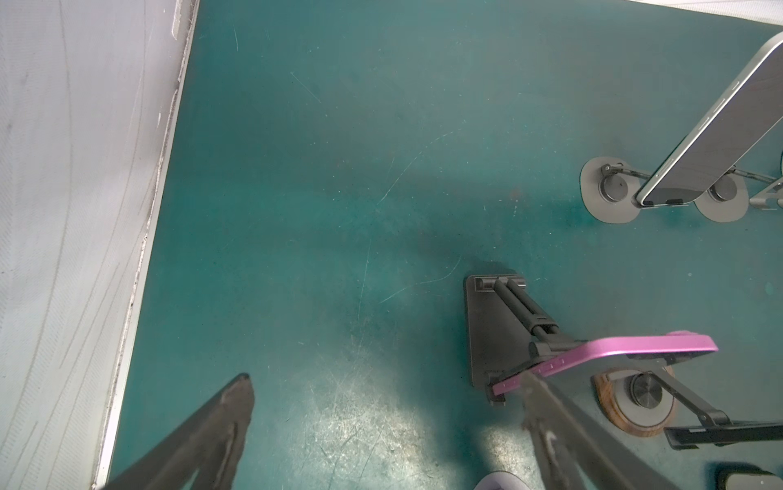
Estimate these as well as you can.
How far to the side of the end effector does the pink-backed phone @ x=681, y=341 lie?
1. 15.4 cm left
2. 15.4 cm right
2
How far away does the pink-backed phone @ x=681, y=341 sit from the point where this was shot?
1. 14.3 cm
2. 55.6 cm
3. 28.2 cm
1
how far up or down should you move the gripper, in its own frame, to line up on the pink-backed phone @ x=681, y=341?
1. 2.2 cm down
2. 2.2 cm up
1
